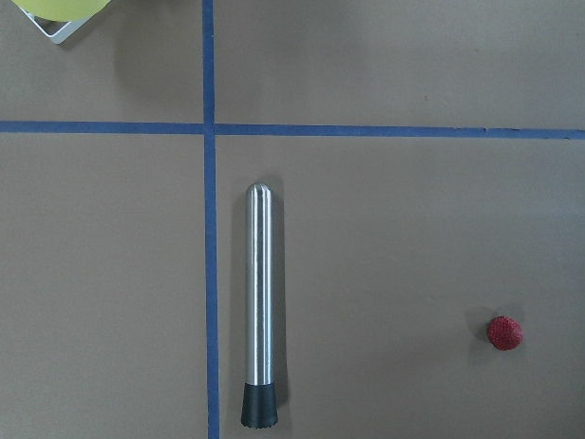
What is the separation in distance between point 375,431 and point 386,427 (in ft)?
0.035

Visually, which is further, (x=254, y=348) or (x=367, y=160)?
(x=367, y=160)

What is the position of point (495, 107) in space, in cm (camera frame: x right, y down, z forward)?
(19.9, -11.0, 43.4)

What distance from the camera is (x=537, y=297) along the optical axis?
43.4 centimetres

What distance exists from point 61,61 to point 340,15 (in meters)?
0.253

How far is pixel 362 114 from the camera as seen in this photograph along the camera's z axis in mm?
417

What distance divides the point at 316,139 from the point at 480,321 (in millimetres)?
236

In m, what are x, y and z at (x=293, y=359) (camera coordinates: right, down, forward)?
(0.001, 0.128, 0.402)

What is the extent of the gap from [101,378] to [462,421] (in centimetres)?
33.6

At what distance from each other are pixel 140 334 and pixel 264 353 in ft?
0.360

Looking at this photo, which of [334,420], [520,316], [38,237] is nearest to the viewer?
[38,237]

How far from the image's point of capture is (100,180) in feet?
1.263

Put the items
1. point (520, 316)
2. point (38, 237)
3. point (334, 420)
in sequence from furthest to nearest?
point (520, 316) > point (334, 420) > point (38, 237)

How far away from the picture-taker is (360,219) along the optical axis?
1.358 ft

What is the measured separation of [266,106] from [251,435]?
298mm

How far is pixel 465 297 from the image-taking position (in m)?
0.424

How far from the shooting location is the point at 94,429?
37.7cm

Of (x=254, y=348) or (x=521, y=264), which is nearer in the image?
(x=254, y=348)

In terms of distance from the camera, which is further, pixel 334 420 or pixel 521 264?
pixel 521 264

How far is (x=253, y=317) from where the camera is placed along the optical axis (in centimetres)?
38.3

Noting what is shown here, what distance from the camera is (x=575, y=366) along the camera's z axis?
17.20 inches

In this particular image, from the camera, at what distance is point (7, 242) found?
0.374 meters

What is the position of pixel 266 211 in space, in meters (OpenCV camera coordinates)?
(-0.023, -0.007, 0.389)
